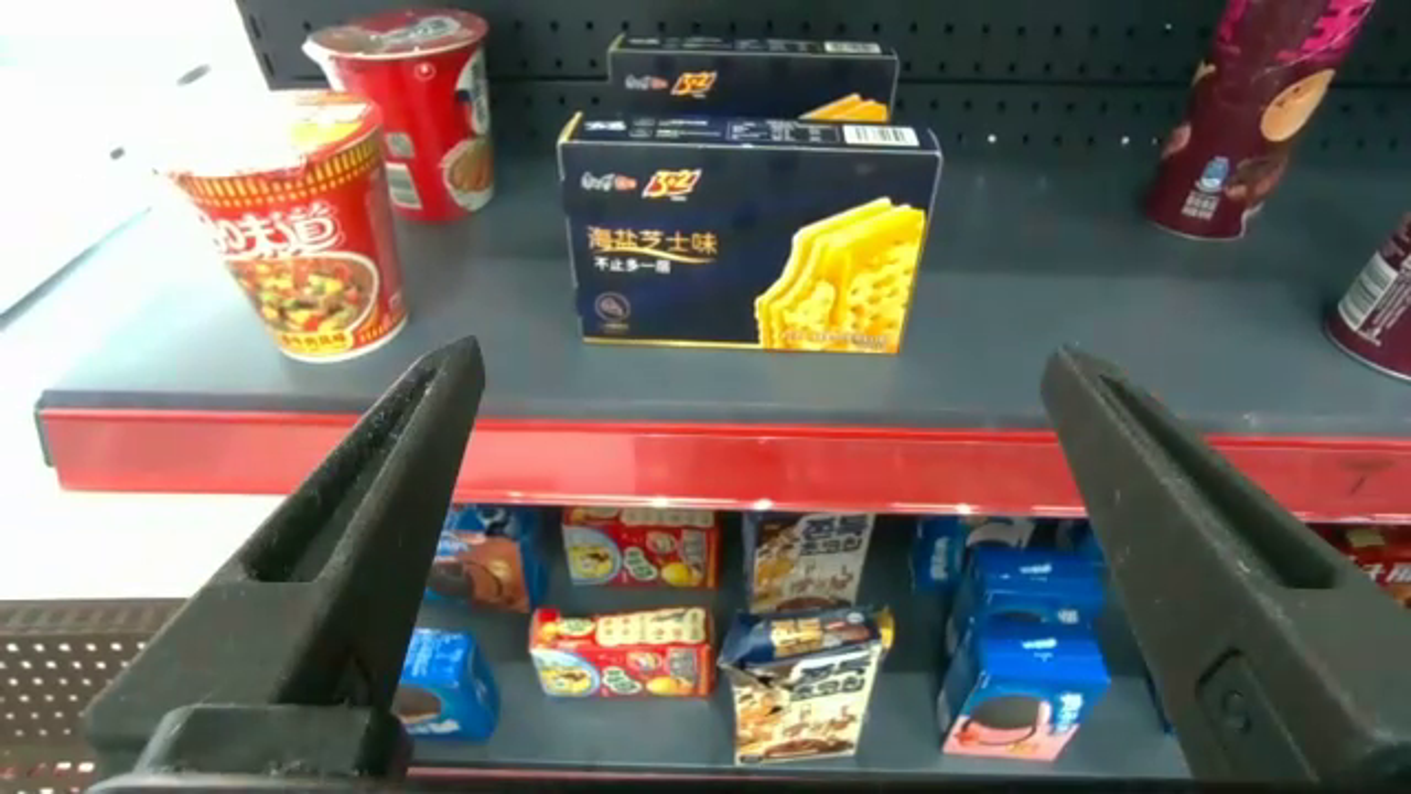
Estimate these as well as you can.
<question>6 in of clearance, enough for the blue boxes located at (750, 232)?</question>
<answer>yes</answer>
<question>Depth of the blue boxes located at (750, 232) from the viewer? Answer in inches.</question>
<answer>12.1</answer>
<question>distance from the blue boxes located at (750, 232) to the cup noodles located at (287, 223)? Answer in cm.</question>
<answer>18.9</answer>
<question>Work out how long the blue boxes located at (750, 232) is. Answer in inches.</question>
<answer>6.0</answer>
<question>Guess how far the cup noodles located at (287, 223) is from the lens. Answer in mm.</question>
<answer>289</answer>
